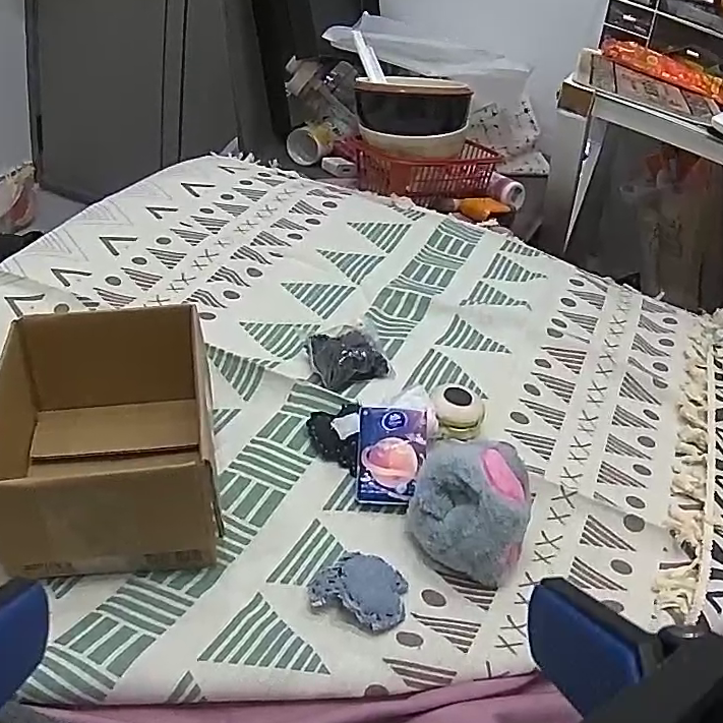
To have a horizontal scan of the image reach the grey paw plush at (470, 510) only after the small blue plush at (358, 592), should it begin at the right or left edge?
left
Which side of the grey paw plush at (470, 510), left or right from the camera's view, can a gripper come in from sideways with no risk of bumping the small blue plush at (358, 592)?
right
